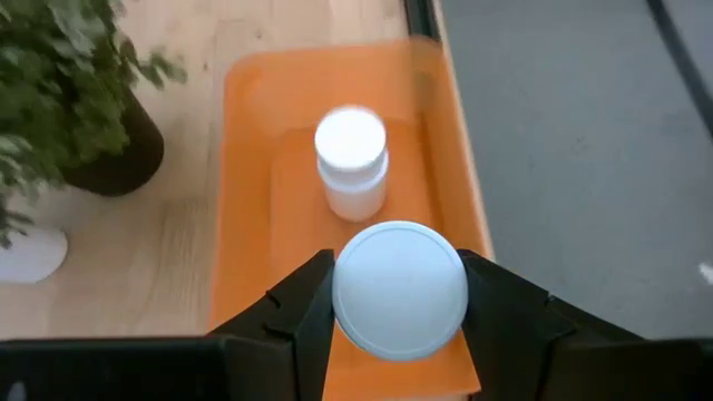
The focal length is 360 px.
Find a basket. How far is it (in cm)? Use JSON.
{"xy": [251, 201], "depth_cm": 21.6}
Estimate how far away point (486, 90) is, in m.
1.230
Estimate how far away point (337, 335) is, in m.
0.215
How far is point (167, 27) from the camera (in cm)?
30.8
